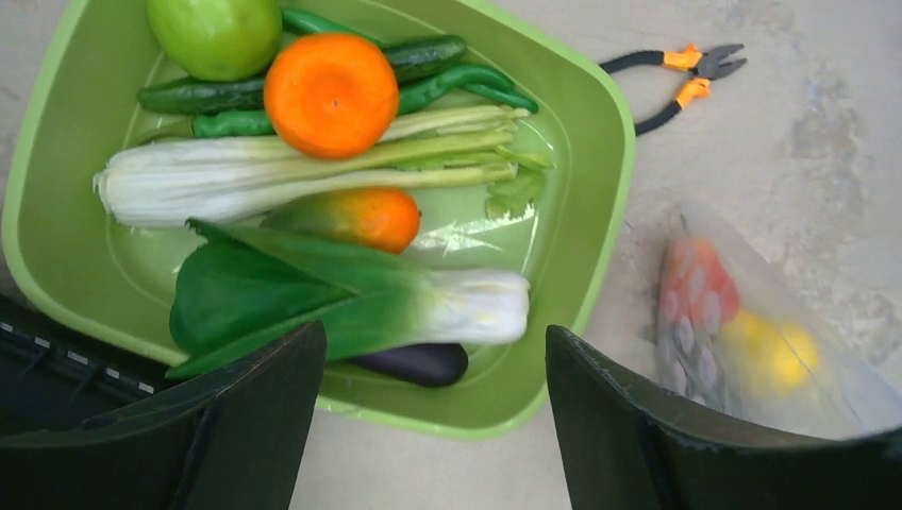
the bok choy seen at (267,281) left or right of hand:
Left
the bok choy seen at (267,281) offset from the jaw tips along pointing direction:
7.0 centimeters
